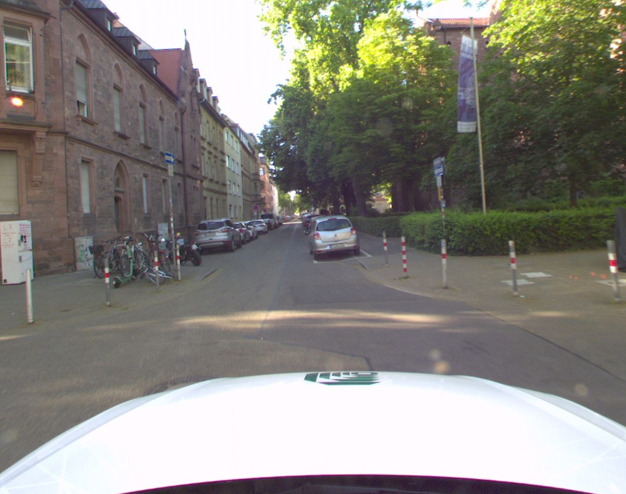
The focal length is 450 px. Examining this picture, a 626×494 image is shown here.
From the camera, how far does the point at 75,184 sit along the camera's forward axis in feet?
53.2

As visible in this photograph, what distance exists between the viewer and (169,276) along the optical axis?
12.2 metres

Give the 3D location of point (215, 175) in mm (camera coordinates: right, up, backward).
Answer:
(-9055, 6759, -42317)

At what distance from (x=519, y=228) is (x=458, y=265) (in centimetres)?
260

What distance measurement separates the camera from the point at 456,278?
9.77 m

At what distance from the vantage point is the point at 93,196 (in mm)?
17677

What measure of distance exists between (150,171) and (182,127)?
771 cm

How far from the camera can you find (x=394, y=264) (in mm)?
12490

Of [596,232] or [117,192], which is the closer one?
[596,232]

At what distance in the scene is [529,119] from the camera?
1443 cm

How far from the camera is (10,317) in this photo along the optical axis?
8947 millimetres

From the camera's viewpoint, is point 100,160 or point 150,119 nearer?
point 100,160

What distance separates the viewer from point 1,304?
10.4 meters

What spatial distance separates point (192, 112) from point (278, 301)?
28102 millimetres

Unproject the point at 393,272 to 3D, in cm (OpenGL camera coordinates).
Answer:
(205, -60, -1130)

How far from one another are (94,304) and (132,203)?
41.6 feet

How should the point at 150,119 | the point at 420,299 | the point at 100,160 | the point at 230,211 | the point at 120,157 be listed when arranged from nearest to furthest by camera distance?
the point at 420,299
the point at 100,160
the point at 120,157
the point at 150,119
the point at 230,211

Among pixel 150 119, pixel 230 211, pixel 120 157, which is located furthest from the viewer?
pixel 230 211

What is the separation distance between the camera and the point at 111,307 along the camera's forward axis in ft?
30.6

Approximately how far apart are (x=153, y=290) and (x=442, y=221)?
26.8 feet

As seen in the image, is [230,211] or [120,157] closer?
[120,157]

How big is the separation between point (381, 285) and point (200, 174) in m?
28.0

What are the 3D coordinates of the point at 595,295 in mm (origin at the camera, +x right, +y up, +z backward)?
(4711, -782, -7353)
